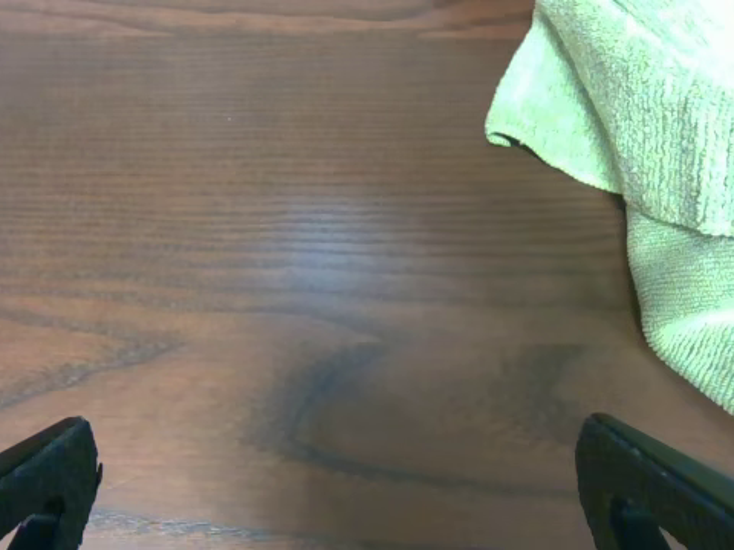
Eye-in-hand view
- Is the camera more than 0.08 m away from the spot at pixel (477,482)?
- Yes
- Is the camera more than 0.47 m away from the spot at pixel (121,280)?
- No
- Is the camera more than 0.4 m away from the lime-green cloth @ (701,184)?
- No
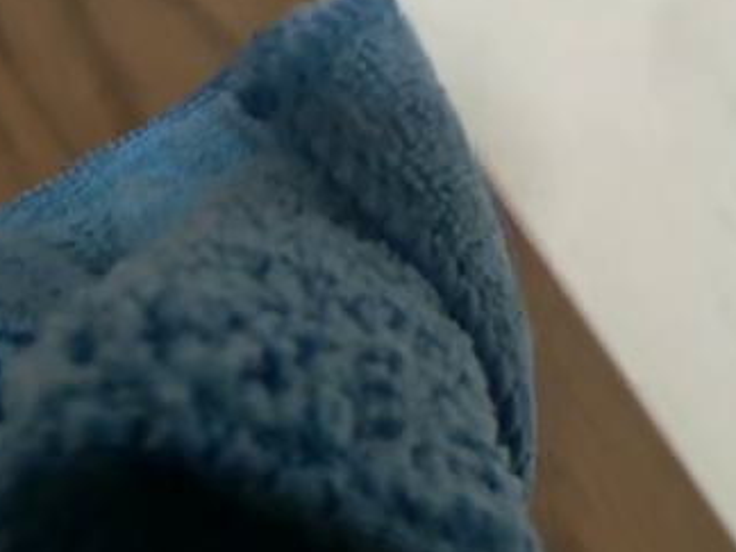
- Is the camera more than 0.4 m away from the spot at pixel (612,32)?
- No
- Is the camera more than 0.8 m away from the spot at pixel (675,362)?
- No
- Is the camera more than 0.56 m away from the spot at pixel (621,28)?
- No
